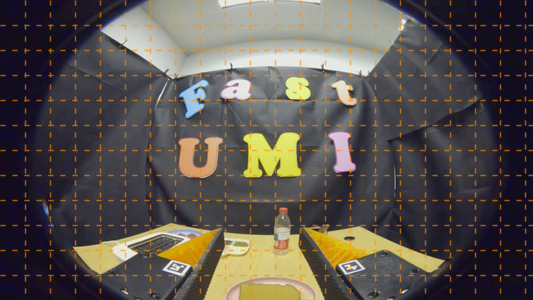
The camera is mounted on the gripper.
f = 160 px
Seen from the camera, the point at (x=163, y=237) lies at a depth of 0.47 m.
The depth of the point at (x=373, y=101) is 1.01 m.
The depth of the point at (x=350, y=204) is 0.88 m.
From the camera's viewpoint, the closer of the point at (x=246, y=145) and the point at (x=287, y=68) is the point at (x=246, y=145).
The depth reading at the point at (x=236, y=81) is 1.14 m.
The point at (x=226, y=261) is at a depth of 0.41 m.
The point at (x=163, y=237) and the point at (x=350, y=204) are 1.12 m apart.
